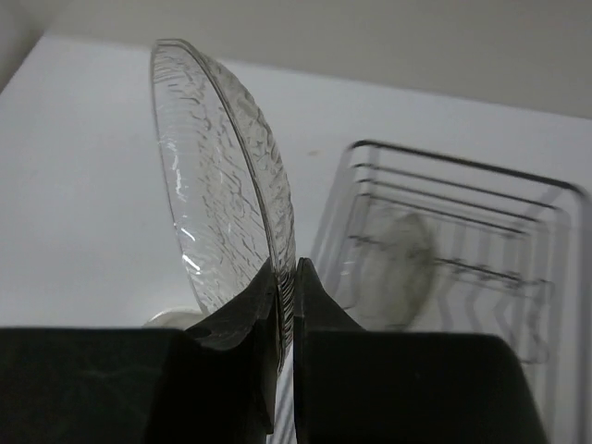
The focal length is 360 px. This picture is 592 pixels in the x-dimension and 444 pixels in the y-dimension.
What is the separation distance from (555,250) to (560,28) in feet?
0.847

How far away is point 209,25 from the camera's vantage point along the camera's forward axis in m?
0.566

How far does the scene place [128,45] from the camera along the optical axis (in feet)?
2.083

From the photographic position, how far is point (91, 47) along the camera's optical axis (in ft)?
2.103

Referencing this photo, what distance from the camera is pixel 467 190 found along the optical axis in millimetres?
479

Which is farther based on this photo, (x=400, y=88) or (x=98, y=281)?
(x=400, y=88)

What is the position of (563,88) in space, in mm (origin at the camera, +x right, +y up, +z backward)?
(345, 174, -477)

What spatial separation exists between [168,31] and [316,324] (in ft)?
2.194

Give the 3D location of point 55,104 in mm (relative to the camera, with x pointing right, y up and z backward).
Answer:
(-416, 192, -599)

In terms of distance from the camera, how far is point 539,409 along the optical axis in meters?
0.381

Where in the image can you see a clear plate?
[222,203]

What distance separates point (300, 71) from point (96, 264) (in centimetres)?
41.5

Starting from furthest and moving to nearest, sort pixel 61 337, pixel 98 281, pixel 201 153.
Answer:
1. pixel 98 281
2. pixel 201 153
3. pixel 61 337

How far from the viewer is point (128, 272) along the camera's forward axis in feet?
1.570

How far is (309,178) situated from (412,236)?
6.25 inches

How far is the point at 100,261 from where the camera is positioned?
48.8cm

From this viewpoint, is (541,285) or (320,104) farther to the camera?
(320,104)

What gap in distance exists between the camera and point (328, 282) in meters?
0.451
